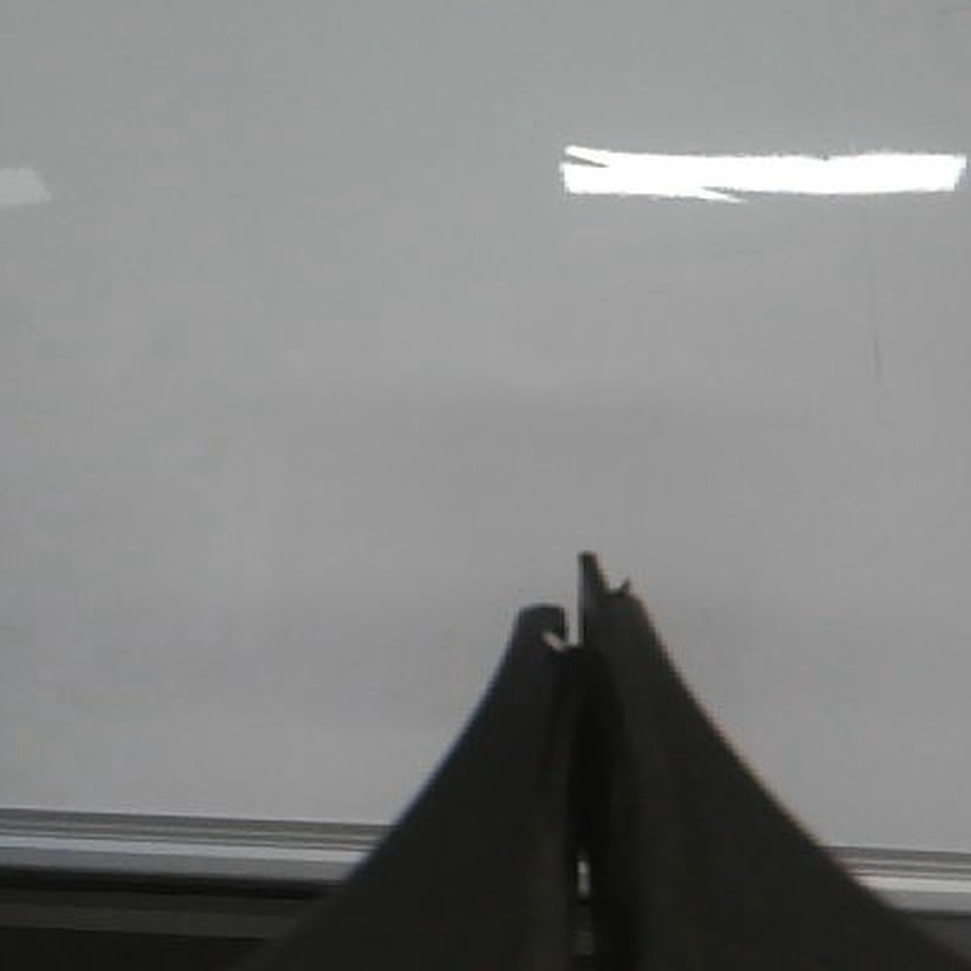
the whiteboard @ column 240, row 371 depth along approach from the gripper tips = 23.7 cm
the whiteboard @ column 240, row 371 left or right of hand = Left
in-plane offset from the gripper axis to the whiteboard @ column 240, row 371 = Left 10.3 cm; down 5.6 cm
